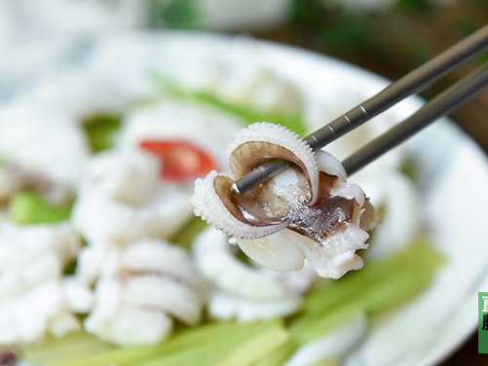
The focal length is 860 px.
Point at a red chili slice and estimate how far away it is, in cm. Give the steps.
Pixel: (180, 159)
Edges: (140, 144), (215, 168)
Size in pixels = sqrt((215 - 140)^2 + (168 - 144)^2) = 79 px
Physical size: about 2.5 cm
Depth = focal length * physical size / size in pixels = 860 * 2.5 / 79 = 27.2 cm
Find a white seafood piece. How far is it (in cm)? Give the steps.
Pixel: (288, 206)
Edges: (212, 171), (366, 245)
Size in pixels = sqrt((366 - 212)^2 + (245 - 171)^2) = 171 px
Physical size: about 3.5 cm
Depth = focal length * physical size / size in pixels = 860 * 3.5 / 171 = 17.6 cm
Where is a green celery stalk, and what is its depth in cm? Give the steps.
Pixel: (368, 292)
Edges: (290, 331), (440, 255)
Size in pixels = sqrt((440 - 290)^2 + (331 - 255)^2) = 168 px
Physical size: about 4.6 cm
Depth = focal length * physical size / size in pixels = 860 * 4.6 / 168 = 23.5 cm
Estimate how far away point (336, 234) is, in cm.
17.5
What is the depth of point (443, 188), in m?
0.26
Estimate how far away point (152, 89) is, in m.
0.31
